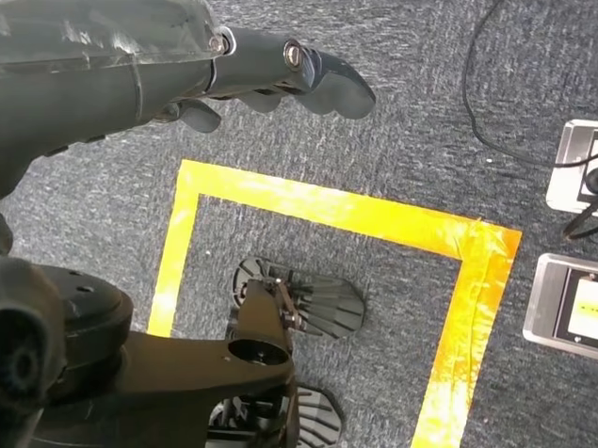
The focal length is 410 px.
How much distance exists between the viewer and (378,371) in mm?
632

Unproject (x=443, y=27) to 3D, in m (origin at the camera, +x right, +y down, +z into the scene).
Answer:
(0.208, -0.286, 0.605)

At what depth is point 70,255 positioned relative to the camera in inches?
36.39

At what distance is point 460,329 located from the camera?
1.928 ft

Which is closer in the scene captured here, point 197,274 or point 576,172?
point 576,172

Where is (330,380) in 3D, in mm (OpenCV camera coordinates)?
(49, 252, 661)

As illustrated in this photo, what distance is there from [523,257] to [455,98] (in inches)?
9.37

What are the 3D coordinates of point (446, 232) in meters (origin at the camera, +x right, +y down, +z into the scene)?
(0.209, 0.011, 0.597)

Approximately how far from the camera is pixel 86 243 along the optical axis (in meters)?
0.903

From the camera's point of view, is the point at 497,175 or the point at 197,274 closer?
the point at 497,175

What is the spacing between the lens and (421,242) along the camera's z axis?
0.610m

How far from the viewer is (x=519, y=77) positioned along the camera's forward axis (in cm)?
56.7

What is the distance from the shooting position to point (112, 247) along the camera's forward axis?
2.851 feet

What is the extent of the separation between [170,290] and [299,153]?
376mm

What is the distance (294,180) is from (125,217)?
15.92 inches

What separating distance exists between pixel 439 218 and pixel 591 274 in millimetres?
188

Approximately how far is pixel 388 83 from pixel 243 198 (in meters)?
0.308

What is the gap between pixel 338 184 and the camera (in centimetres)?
66.2

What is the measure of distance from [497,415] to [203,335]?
0.492m

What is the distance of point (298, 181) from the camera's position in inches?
27.19
